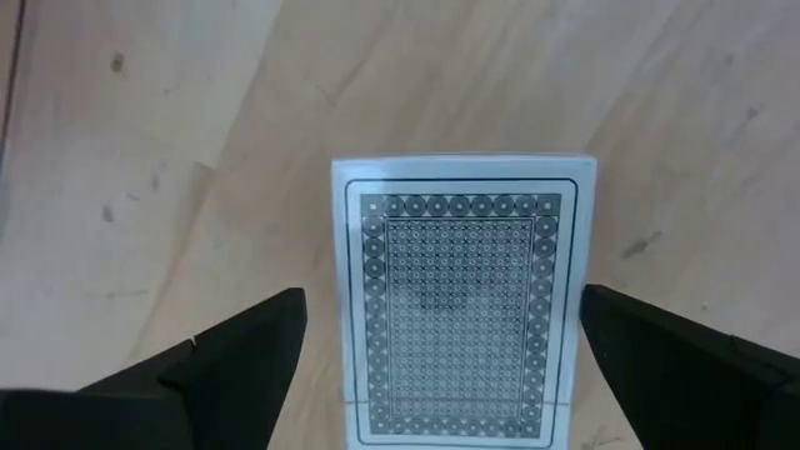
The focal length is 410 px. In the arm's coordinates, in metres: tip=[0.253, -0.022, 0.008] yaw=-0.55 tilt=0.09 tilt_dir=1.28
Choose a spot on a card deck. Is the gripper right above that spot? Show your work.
Card deck: pixel (465, 298)
Spot straight below the gripper: (440, 298)
Error right in the picture: about 0.007 m
Error up in the picture: about 0.000 m
Picture right, in the arm's axes = (cos(yaw), sin(yaw)) = (cos(-0.55), sin(-0.55)) = (0.853, -0.523)
Picture up, in the arm's axes = (-sin(yaw), cos(yaw)) = (0.523, 0.853)
Move = error right * picture right + error up * picture up = 0.007 * (0.853, -0.523) + 0.000 * (0.523, 0.853) = (0.006, -0.004) m
New position = tip + move = (0.253, -0.022) + (0.006, -0.004) = (0.259, -0.026) m
Length of the move = sqrt(0.006^2 + (-0.004)^2) = 0.007 m
Lined up (within 0.02 m)? 0.007 < 0.02, so yes
